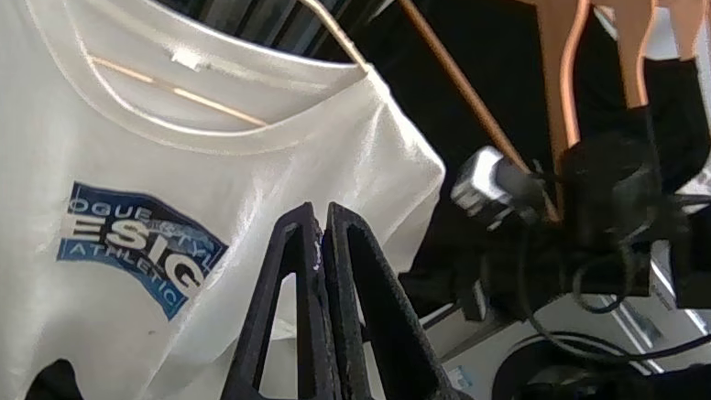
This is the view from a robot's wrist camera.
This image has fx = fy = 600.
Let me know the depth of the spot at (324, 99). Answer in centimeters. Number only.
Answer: 41.5
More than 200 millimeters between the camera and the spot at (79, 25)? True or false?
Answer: true
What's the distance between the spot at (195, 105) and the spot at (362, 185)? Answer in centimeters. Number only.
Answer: 13.5
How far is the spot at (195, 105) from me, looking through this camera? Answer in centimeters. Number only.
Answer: 40.6
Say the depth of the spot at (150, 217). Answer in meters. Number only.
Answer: 0.481
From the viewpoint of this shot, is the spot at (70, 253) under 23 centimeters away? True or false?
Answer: false
